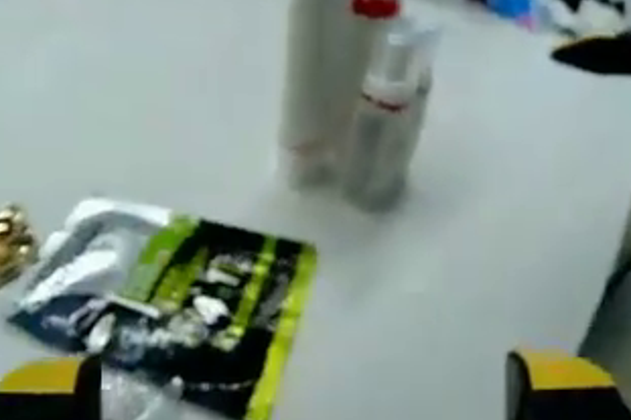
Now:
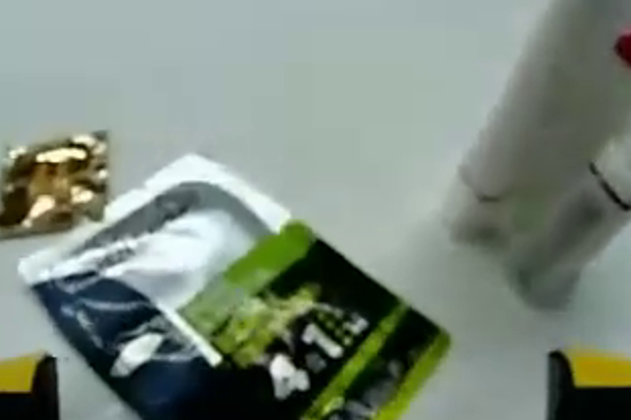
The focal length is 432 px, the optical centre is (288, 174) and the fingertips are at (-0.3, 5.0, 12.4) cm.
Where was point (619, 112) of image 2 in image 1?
[369, 49]
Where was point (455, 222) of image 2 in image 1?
[291, 174]
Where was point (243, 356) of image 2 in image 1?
[173, 306]
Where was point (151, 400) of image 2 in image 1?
[124, 356]
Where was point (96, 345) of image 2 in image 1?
[71, 337]
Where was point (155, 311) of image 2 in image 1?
[102, 300]
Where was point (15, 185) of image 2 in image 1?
out of view
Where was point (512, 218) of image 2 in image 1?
[335, 157]
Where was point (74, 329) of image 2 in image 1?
[50, 334]
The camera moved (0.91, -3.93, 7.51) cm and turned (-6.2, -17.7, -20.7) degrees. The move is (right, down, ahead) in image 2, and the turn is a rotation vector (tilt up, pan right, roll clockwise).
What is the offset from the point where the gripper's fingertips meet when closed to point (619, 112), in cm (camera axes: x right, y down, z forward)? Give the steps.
In image 1: (369, 49)
Lens distortion: too large to triangulate
Depth ≈ 16.0 cm
Right of the camera ≈ 15.8 cm
Down from the camera ≈ -3.0 cm
From the fingertips = (right, down, depth) − fingertips = (15.8, -3.0, 16.0) − (-0.3, 5.0, 12.4) = (16.1, -8.0, 3.6) cm
Between the fingers? no
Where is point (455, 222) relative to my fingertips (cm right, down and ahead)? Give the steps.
In image 1: (291, 174)
Lens distortion: small
Corrected for the turn = (291, 174) rotated by (6.2, 17.7, 20.7) degrees = (435, 153)
Parallax in y = 153 − 222 = -69 px
Pixels from centre = 153 − 174 = -21 px
Depth = (focal length × move down − pixels from centre × move ahead) / parallax = (432 × (-3.93) − (-21) × 7.51) / (-69) = (-1697.76 − (-157.71)) / (-69) = -1540.05 / (-69) = 22.3 cm
Right of the camera ≈ 9.1 cm
Down from the camera ≈ 2.6 cm
From the fingertips = (right, down, depth) − fingertips = (9.1, 2.6, 22.3) − (-0.3, 5.0, 12.4) = (9.4, -2.4, 9.9) cm
Between the fingers? no
